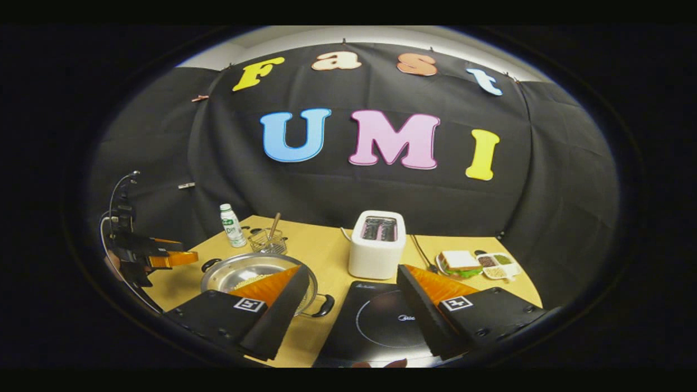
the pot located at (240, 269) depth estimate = 309 millimeters
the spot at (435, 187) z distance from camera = 655 millimeters
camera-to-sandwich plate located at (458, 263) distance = 349 millimeters
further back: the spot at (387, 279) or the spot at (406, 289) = the spot at (387, 279)
